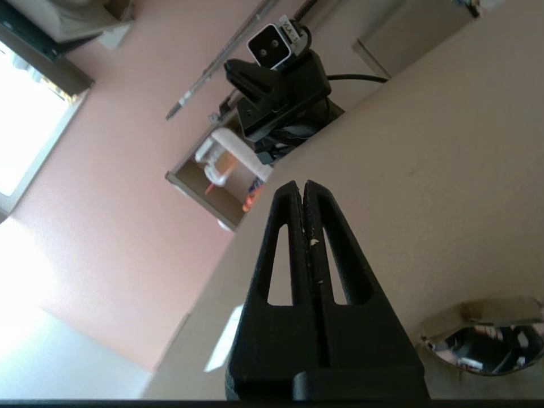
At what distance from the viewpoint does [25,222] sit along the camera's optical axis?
1.921 metres

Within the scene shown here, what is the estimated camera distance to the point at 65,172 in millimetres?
1724

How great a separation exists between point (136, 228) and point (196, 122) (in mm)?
675

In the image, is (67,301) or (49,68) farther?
(67,301)

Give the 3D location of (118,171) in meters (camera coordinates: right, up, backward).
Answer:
(-0.711, 0.150, -1.679)

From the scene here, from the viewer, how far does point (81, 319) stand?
88.16 inches

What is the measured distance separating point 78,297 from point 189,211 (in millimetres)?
1014

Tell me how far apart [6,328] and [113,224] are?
40.32 inches

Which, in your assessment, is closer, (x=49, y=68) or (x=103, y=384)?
(x=49, y=68)

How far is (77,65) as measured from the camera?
4.799ft

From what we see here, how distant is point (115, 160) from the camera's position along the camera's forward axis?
1.651 meters

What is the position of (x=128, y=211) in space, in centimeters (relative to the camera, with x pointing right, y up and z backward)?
(-70.4, -3.8, -178.0)

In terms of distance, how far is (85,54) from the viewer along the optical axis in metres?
1.438

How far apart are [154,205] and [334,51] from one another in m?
1.066

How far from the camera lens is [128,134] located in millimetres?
1581

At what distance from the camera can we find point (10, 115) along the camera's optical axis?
5.207 feet

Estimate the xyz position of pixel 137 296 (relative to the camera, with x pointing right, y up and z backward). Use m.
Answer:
(-0.766, -0.528, -2.062)

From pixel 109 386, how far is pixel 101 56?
6.561 ft

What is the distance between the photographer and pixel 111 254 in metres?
1.937

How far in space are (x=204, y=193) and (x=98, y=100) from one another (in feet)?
1.949

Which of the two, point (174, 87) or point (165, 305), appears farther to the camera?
point (165, 305)
